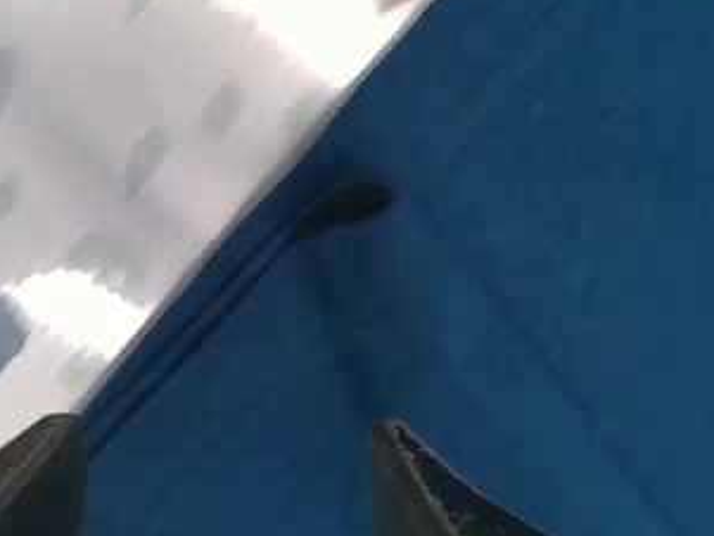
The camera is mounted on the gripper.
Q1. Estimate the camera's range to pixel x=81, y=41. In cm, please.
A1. 16.7 cm.

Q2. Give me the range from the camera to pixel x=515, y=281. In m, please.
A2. 0.215 m.

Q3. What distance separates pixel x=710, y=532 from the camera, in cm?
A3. 26.7 cm.

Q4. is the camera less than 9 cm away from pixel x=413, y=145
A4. No.

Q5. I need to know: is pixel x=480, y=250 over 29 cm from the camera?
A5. No.

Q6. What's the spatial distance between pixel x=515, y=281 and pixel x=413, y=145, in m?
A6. 0.043 m.

